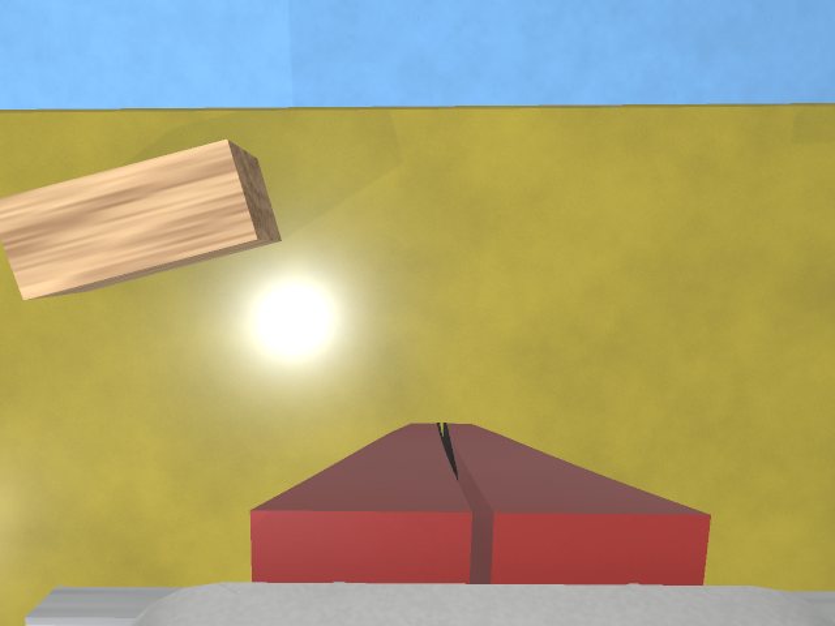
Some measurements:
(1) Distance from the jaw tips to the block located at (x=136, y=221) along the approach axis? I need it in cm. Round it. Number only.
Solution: 7
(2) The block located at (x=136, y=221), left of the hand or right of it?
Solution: left
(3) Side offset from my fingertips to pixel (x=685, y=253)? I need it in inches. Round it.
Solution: 5 right
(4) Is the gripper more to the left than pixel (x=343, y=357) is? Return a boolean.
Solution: False
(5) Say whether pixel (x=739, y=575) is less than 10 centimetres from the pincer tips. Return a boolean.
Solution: False
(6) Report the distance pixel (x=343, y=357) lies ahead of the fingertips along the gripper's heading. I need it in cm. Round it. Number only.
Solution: 12
